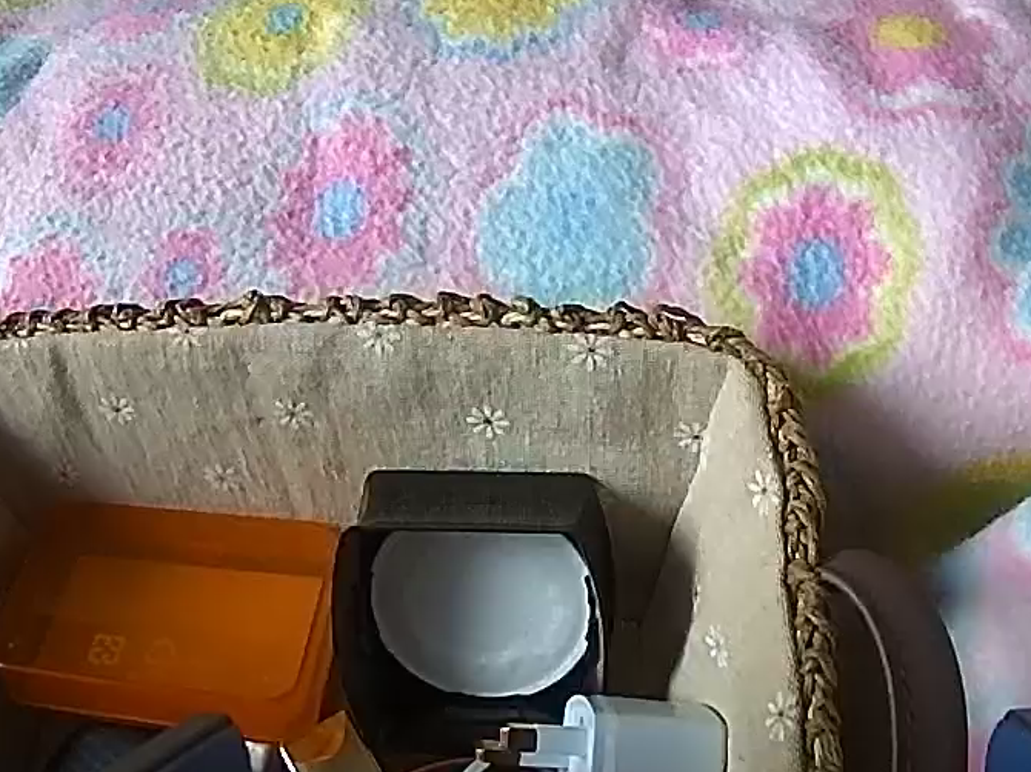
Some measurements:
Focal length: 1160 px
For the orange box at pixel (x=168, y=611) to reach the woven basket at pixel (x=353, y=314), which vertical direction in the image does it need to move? up
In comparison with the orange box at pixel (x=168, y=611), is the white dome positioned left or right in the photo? right
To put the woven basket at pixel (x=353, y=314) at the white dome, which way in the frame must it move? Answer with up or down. down
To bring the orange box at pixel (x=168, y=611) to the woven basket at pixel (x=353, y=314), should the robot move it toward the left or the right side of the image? right
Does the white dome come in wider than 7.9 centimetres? no
